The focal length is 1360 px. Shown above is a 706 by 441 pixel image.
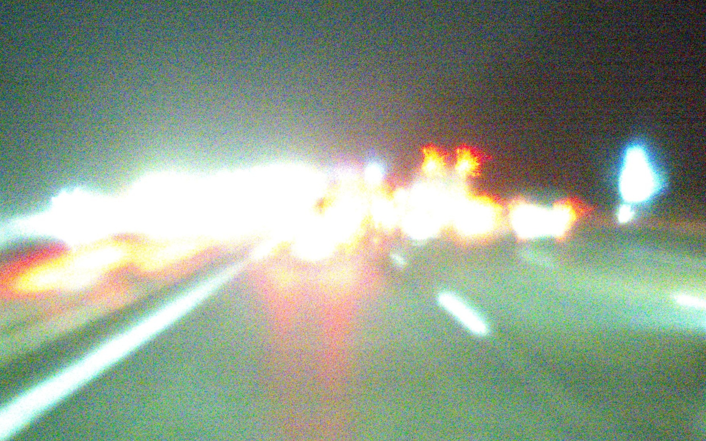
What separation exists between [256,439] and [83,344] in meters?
6.47

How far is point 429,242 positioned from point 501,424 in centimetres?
4435

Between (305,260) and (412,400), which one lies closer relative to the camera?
(412,400)

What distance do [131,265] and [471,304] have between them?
1155 centimetres

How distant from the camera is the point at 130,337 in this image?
49.0 feet

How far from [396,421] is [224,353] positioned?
473cm

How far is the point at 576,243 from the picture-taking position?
4676 cm

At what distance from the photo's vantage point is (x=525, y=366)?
12.7 metres

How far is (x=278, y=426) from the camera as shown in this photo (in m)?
9.18

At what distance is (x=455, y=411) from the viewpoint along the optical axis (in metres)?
9.98

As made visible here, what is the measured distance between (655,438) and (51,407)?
4326 millimetres

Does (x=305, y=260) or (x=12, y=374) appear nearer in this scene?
(x=12, y=374)

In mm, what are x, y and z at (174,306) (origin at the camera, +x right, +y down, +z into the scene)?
(-2459, 1177, 18721)

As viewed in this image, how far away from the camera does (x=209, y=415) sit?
981 cm

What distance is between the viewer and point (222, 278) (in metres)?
26.2

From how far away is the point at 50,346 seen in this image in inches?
548

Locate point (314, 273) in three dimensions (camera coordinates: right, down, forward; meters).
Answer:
(-0.84, 1.14, 29.41)

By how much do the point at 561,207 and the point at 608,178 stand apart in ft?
64.7

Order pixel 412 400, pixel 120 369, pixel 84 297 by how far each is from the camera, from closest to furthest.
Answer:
1. pixel 412 400
2. pixel 120 369
3. pixel 84 297

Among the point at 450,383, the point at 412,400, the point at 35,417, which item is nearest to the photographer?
the point at 35,417

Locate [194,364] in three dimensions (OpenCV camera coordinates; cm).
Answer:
(-149, 133, 1268)

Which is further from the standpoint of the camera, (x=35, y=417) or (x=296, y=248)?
(x=296, y=248)

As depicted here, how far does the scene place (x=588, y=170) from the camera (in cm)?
6581
